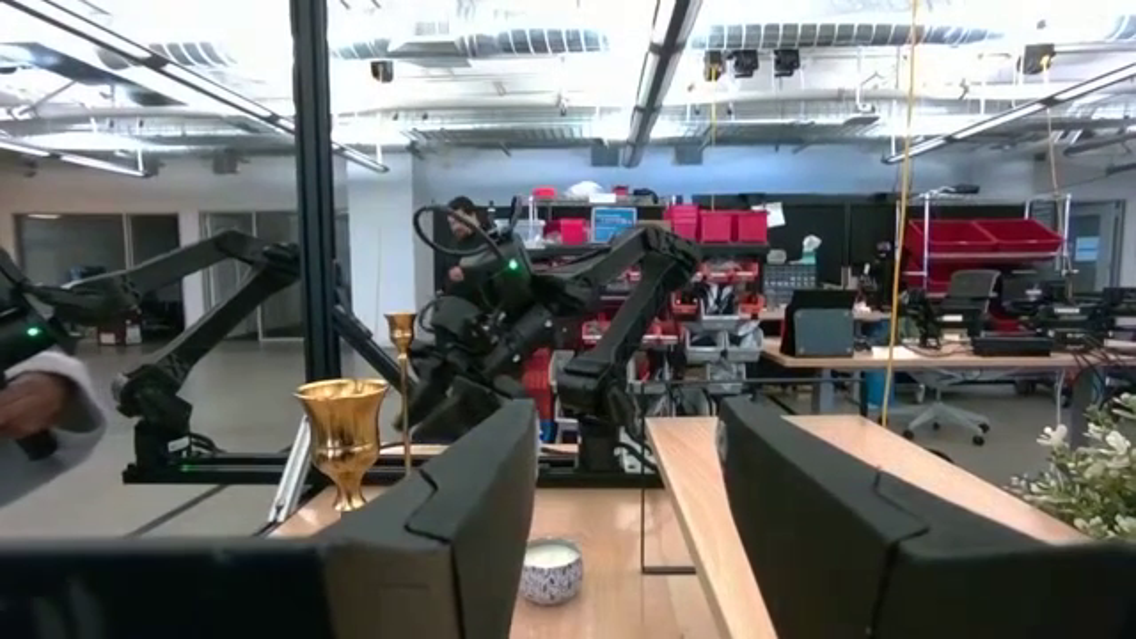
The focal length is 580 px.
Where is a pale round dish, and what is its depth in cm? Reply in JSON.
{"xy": [554, 558], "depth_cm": 49.4}
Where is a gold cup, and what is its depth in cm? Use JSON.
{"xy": [341, 402], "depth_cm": 19.9}
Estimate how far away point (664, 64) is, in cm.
305.7
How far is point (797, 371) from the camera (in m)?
2.281
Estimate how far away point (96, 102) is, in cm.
404.5
